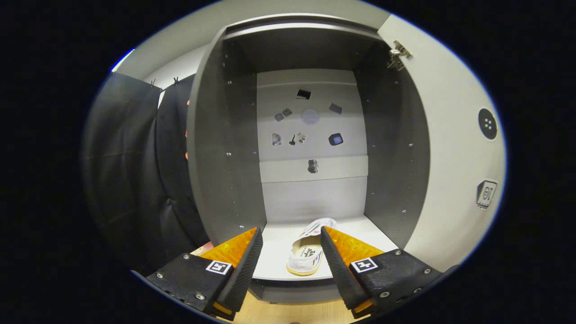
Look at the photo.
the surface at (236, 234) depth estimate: 23.3cm.
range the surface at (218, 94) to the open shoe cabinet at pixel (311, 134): 30.8cm.
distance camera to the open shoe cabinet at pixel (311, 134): 44.0cm.
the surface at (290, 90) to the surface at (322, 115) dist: 14.8cm.
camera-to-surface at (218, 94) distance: 19.1cm.
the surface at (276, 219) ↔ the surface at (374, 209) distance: 31.8cm.
